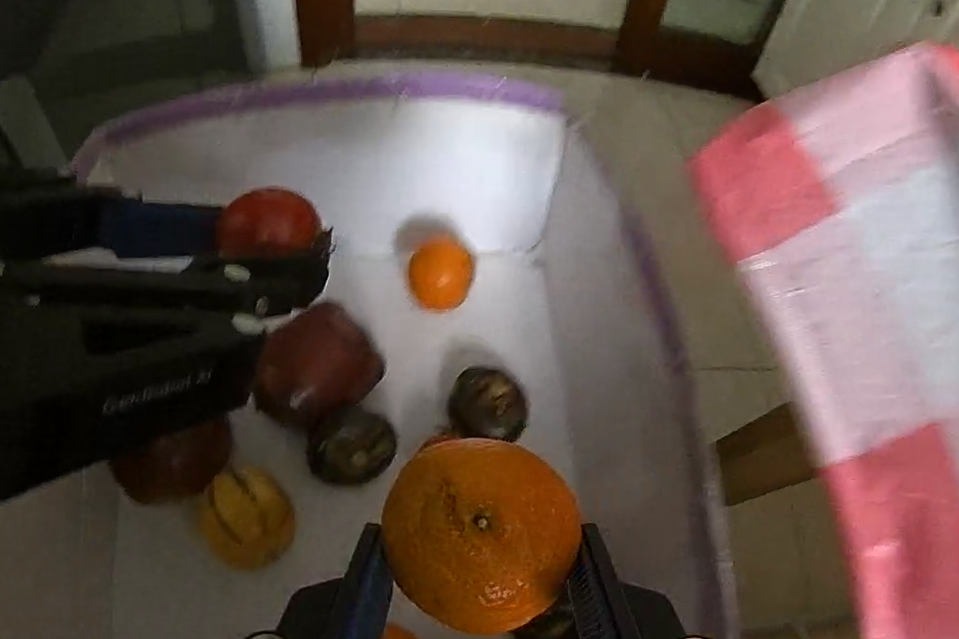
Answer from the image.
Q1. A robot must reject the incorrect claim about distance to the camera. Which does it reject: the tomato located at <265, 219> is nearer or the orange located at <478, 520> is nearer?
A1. the tomato is nearer

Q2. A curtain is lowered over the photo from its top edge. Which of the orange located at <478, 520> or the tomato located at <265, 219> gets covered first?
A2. the tomato

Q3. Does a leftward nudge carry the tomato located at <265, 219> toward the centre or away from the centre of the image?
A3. away from the centre

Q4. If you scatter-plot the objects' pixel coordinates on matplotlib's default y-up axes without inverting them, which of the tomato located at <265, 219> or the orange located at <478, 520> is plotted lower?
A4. the tomato

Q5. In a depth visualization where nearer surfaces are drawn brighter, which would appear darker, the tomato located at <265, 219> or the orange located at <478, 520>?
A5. the tomato

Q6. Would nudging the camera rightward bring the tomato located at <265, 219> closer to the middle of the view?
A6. no

